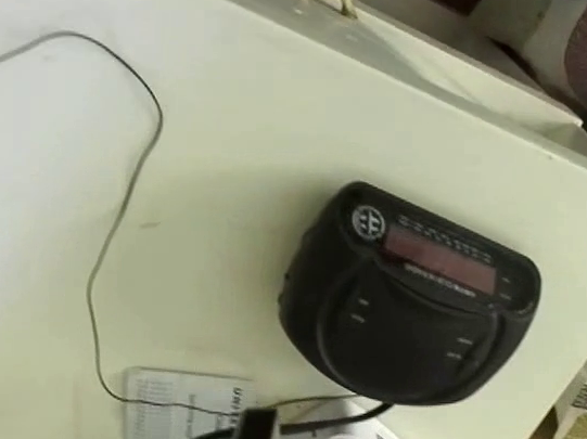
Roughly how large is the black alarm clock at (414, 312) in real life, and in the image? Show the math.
Actual size ≈ 13.4 cm
Opposite edges: (294, 256), (510, 357)
Size in the image = √((510 - 294)² + (357 - 256)²) = 238 px
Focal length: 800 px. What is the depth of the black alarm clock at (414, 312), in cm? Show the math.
Depth = focal length · actual size / size in the image = 800 · 13.4 / 238 = 45.0 cm
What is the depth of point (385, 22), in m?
0.573
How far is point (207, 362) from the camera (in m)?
0.487
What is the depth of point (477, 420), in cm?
52.4
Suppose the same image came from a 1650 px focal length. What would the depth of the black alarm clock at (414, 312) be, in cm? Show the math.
Depth = focal length · actual size / size in the image = 1650 · 13.4 / 238 = 92.9 cm
